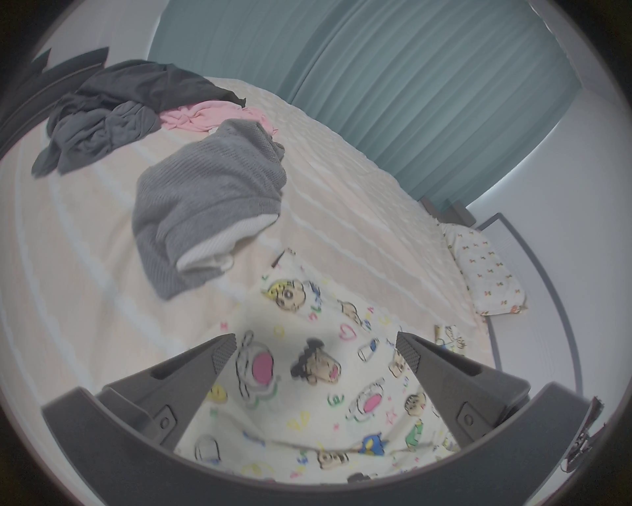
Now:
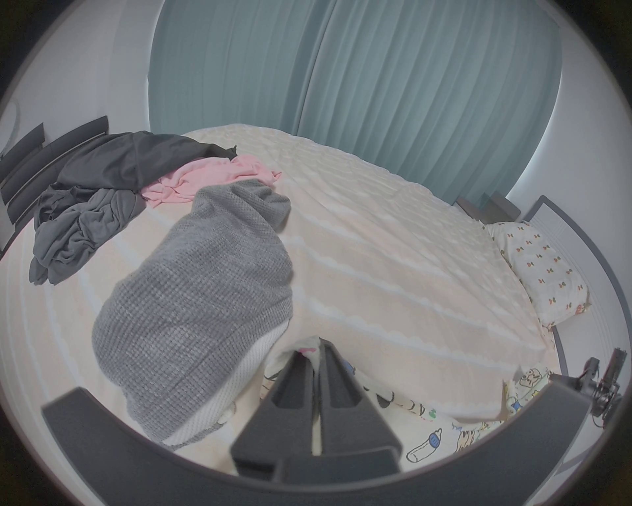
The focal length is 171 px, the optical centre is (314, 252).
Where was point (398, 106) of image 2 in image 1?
[390, 103]
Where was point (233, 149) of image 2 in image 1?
[243, 101]
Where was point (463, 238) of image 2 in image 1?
[416, 223]
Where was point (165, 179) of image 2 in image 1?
[184, 108]
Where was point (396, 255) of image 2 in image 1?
[356, 209]
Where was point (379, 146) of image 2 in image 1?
[364, 133]
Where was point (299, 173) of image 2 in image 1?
[291, 135]
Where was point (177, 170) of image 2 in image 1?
[197, 104]
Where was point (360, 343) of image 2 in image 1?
[323, 247]
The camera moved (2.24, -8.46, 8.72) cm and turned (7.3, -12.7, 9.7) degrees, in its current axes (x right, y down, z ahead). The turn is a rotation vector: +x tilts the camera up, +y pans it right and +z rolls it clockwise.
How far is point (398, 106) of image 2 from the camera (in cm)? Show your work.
Same point in image 1: (390, 103)
Lens distortion: too large to triangulate
Depth by eye ≈ 78.5 cm
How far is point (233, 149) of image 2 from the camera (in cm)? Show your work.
Same point in image 1: (243, 101)
Lens distortion: too large to triangulate
Depth by eye ≈ 33.9 cm
